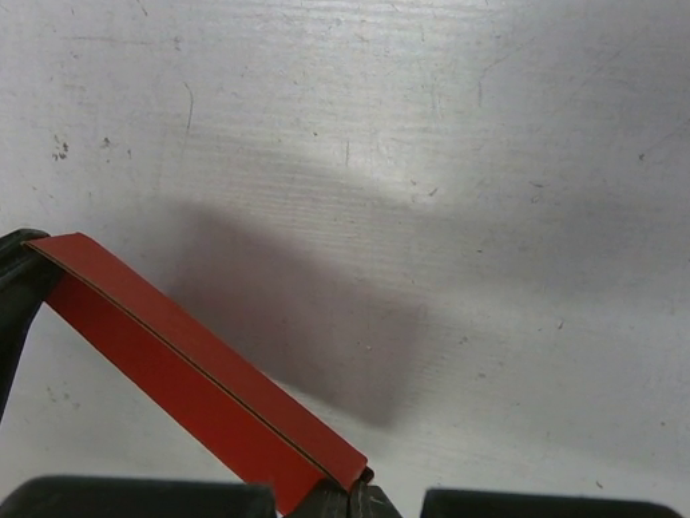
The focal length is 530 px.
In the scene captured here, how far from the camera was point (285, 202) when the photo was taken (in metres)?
0.216

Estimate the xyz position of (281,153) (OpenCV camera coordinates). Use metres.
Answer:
(-0.025, -0.042, 0.208)

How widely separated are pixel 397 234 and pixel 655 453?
14.1 centimetres

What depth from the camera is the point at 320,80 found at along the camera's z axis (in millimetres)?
192

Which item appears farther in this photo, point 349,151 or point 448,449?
point 448,449

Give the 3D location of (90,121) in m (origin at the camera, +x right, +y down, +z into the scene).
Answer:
(-0.110, -0.060, 0.226)

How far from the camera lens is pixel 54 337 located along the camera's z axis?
290 mm

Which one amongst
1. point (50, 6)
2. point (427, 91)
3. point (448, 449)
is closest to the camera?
point (427, 91)

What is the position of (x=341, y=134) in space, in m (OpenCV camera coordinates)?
(-0.001, -0.047, 0.198)

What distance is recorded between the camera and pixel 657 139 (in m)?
0.170

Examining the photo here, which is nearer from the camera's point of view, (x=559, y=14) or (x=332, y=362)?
(x=559, y=14)

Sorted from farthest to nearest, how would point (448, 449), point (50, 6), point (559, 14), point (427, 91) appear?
point (448, 449) > point (50, 6) > point (427, 91) > point (559, 14)

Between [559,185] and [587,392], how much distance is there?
0.089 meters

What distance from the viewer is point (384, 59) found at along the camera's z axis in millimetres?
183

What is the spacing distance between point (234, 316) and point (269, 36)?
125mm

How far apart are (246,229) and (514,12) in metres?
0.132

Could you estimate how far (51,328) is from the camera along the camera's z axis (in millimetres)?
287

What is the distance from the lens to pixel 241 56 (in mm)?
196

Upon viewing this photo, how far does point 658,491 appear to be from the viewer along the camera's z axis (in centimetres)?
22.4

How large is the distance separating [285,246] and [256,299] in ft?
0.104

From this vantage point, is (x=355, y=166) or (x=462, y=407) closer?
(x=355, y=166)

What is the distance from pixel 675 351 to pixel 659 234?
1.90 inches

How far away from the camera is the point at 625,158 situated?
6.88 inches
